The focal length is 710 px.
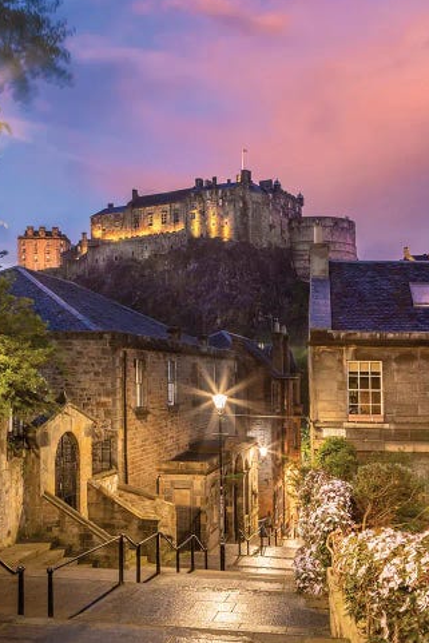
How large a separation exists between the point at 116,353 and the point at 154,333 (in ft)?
20.9

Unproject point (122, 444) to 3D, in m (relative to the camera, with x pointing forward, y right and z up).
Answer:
(21.00, -2.71, -3.59)

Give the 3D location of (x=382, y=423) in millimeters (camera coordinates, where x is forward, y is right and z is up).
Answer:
(22128, 5051, -3040)

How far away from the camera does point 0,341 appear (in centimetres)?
1333

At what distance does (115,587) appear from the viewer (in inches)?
446

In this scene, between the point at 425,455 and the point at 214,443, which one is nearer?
the point at 425,455

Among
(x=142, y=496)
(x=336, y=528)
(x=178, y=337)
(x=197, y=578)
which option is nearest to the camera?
(x=336, y=528)

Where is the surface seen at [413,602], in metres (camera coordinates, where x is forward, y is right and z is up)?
(4.89, 1.30, -1.83)

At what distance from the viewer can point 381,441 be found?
870 inches

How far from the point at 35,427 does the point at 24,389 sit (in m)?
1.91

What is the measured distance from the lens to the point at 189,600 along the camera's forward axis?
1081 cm

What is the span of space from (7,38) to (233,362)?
24761mm

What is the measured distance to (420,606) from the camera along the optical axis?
4531 millimetres

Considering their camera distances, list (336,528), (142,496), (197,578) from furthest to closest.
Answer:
(142,496)
(197,578)
(336,528)

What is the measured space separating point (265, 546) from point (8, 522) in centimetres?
1151

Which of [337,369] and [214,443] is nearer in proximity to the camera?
[337,369]

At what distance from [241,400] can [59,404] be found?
20417 mm

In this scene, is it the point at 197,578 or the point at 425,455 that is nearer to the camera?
the point at 197,578

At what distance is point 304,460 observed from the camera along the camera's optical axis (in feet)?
87.5

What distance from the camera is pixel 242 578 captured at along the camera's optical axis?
14114 millimetres

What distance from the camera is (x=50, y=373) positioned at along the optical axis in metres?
20.5

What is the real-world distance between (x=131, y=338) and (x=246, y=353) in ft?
62.2

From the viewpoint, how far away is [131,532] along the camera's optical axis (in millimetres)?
18060
